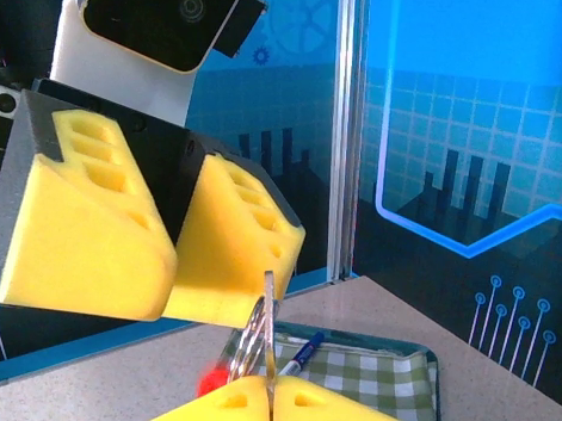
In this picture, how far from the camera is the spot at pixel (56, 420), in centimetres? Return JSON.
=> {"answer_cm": 58.7}
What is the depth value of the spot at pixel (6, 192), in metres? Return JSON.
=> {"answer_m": 0.108}
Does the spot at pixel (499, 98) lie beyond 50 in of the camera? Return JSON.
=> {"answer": false}
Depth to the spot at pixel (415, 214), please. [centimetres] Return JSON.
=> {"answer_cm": 80.9}
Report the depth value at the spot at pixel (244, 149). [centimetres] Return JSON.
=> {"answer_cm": 81.4}
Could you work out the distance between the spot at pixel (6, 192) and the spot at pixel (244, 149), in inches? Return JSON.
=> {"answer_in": 28.1}
